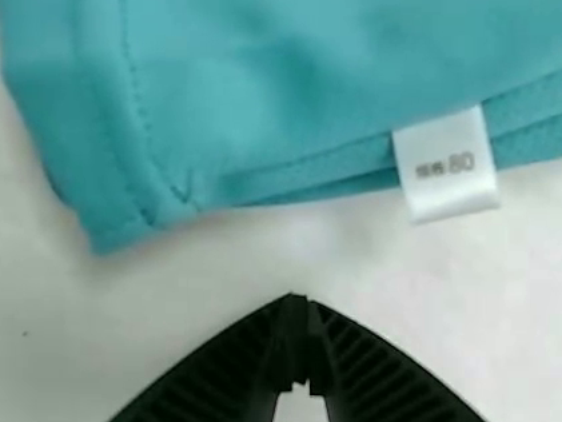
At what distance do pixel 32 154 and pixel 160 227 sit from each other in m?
0.032

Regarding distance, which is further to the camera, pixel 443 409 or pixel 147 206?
pixel 147 206

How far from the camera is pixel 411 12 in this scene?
0.341 feet

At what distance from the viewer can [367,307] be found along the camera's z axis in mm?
121

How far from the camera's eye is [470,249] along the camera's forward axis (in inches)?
4.52

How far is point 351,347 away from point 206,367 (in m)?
0.026

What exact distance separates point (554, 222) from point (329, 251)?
44 millimetres

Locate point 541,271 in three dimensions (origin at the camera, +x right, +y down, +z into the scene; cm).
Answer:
(5.1, 1.2, 11.4)

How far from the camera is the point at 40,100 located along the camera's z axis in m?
0.115

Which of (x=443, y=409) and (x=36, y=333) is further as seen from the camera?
(x=36, y=333)

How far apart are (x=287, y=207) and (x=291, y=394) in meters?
0.041

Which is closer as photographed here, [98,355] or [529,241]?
[529,241]

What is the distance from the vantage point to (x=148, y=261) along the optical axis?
126 millimetres

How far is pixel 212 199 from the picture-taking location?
0.375 ft

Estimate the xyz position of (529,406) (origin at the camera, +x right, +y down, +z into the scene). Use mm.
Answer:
(51, 41, 120)

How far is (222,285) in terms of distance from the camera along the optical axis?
0.410 ft

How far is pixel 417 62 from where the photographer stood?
0.103m

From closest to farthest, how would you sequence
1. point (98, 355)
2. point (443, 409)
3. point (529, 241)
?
1. point (443, 409)
2. point (529, 241)
3. point (98, 355)

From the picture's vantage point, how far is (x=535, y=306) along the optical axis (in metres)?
0.115

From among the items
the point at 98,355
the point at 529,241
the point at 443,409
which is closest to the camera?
the point at 443,409

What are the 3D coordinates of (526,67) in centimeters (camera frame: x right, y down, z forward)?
(4.2, -2.4, 10.0)

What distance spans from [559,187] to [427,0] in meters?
0.042

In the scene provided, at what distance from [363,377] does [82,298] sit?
0.064 m
